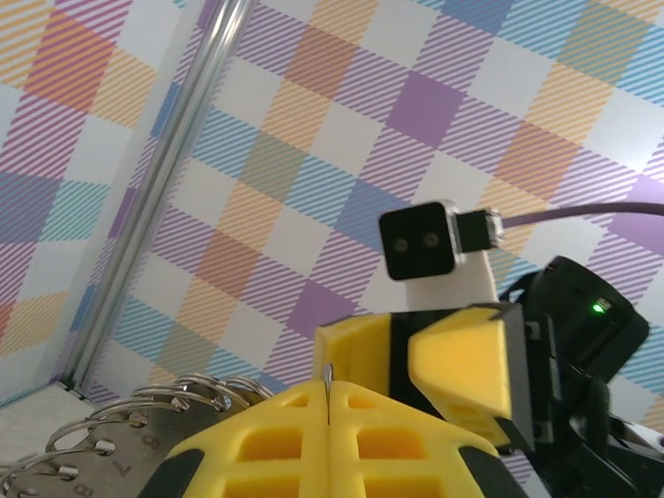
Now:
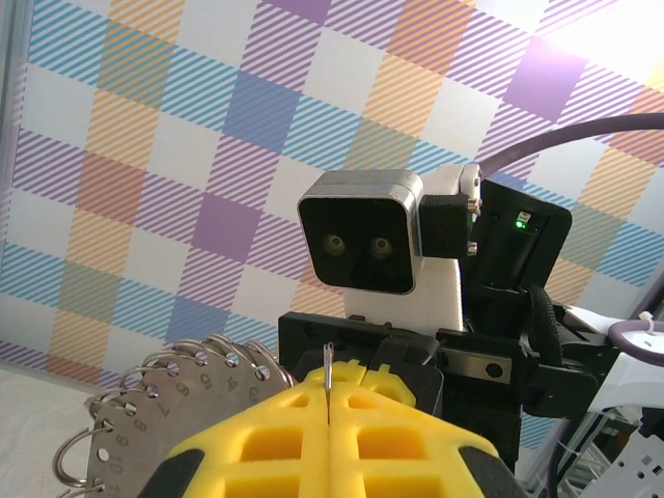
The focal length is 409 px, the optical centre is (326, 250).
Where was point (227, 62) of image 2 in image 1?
[348, 171]
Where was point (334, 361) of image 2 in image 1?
moved
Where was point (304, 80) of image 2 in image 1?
[414, 192]
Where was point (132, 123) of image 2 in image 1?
[258, 212]
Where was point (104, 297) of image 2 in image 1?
[197, 360]
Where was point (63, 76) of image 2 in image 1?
[214, 169]
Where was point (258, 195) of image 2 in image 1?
[356, 289]
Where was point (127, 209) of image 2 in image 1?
[237, 283]
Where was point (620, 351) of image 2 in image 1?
moved
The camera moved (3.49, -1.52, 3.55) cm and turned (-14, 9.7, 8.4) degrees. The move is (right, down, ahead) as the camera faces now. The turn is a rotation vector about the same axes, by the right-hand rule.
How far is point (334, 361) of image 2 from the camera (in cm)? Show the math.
Same point in image 1: it moved, so can't triangulate
Estimated depth ≈ 14.9 cm
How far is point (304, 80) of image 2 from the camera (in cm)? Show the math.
Same point in image 1: (414, 192)
Lens distortion: small
Corrected for the turn = (414, 192) rotated by (14, -9.7, -8.4) degrees = (330, 79)
Parallax in x = 330 − 304 = 26 px
Pixels from centre = 330 − 326 = 4 px
Depth = (focal length × move right − pixels from centre × move ahead) / parallax = (409 × 3.49 − 4 × 3.55) / 26 = (1427.41 − 14.2) / 26 = 1413.21 / 26 = 54.4 cm
